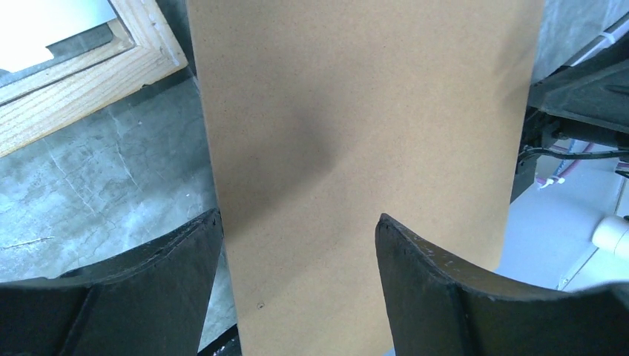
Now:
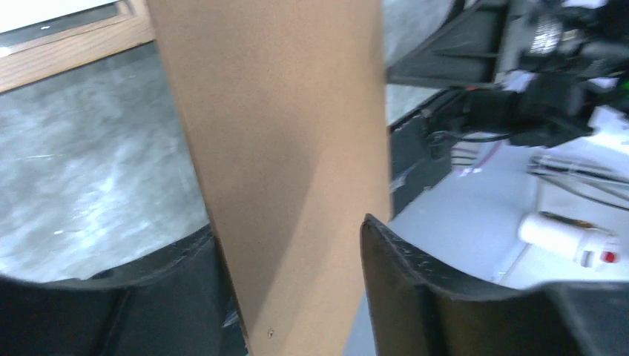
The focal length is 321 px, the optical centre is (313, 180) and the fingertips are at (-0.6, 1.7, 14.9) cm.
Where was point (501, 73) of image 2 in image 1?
out of view
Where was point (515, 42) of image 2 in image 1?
out of view
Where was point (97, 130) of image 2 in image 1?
[99, 199]
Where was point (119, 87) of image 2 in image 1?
[124, 140]
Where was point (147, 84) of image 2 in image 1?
[162, 131]
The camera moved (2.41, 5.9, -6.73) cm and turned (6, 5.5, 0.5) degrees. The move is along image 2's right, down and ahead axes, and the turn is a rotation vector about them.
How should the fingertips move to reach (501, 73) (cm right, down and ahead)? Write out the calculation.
Match in image 1: out of view, so can't triangulate
Depth by eye: about 24.6 cm
Right of the camera = (x - centre x) * depth / focal length = (501 - 313) * 24.6 / 321 = 14.4 cm
Down from the camera = (y - centre y) * depth / focal length = (73 - 180) * 24.6 / 321 = -8.2 cm
Offset = (right, down, depth) - fingertips = (14.4, -8.2, 24.6) - (-0.6, 1.7, 14.9) = (15.0, -9.9, 9.7) cm
Between the fingers? no
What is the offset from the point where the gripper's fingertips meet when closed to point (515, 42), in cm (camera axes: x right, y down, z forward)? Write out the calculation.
Match in image 1: out of view, so can't triangulate
Depth by eye: about 24.2 cm
Right of the camera: about 15.4 cm
Down from the camera: about -10.5 cm
Offset = (right, down, depth) - fingertips = (15.4, -10.5, 24.2) - (-0.6, 1.7, 14.9) = (16.0, -12.2, 9.3) cm
Between the fingers? no
